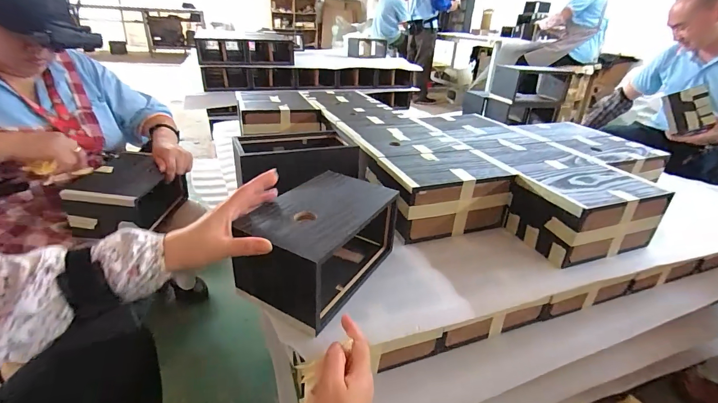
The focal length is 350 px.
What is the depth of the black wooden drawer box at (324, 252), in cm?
49.5
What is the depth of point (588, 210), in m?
0.578
